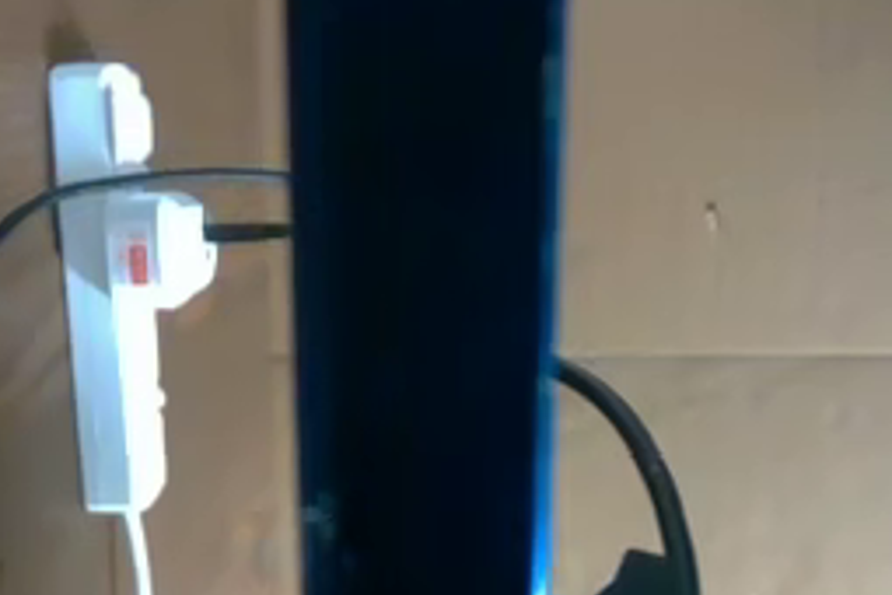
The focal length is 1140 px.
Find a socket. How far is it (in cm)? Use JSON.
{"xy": [113, 341], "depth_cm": 51.8}
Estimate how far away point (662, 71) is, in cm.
85.6
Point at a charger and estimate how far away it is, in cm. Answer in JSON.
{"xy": [159, 250], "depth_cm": 49.0}
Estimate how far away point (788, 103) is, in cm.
85.1
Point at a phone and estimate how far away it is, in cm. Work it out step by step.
Position in the image: (428, 309)
Opposite edges: (299, 412), (547, 412)
Size in pixels = 547 - 299 = 248 px
True size ≈ 1.2 cm
Distance = focal length · true size / size in pixels = 1140 · 1.2 / 248 = 5.5 cm
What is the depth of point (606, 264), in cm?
89.7
